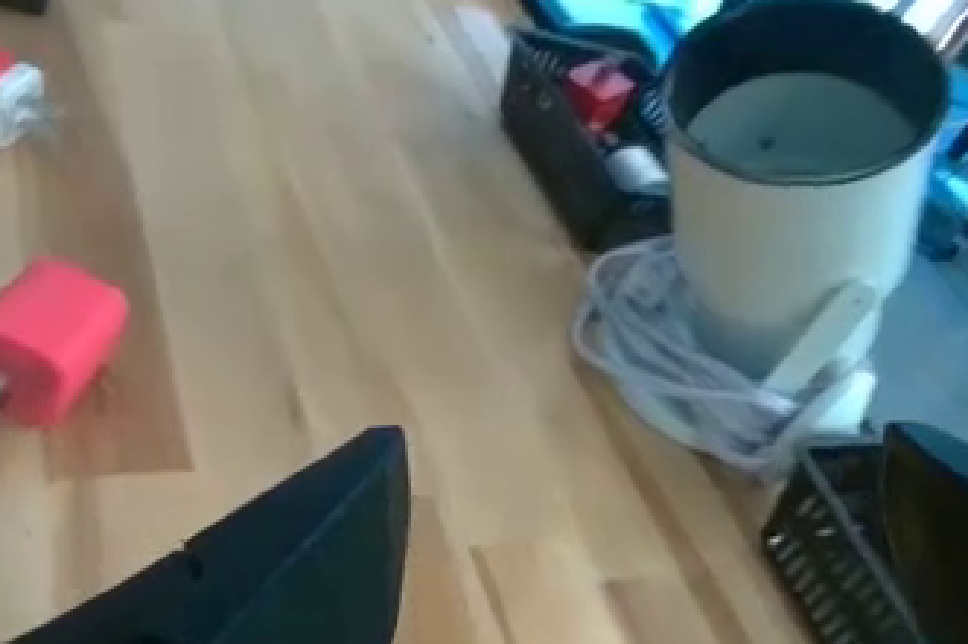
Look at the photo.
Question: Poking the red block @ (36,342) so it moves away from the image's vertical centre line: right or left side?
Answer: Right.

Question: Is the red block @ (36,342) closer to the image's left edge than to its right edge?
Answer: Yes.

